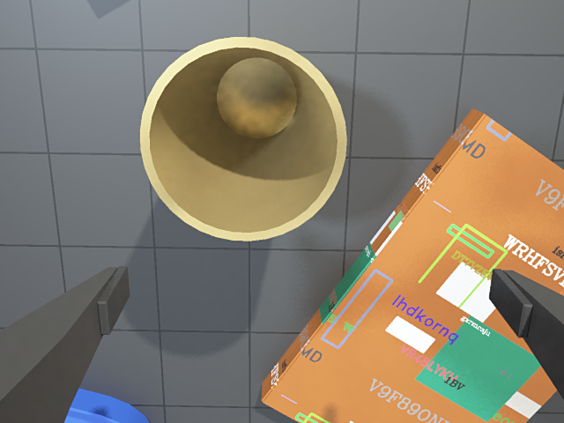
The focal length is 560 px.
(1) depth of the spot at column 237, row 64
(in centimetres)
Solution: 27.4 centimetres
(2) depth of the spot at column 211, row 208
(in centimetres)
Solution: 19.8 centimetres
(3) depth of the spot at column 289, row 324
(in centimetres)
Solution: 32.5 centimetres
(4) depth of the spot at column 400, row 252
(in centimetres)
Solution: 29.1 centimetres
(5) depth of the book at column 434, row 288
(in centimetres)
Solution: 29.8 centimetres
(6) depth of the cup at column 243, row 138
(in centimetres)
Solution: 28.2 centimetres
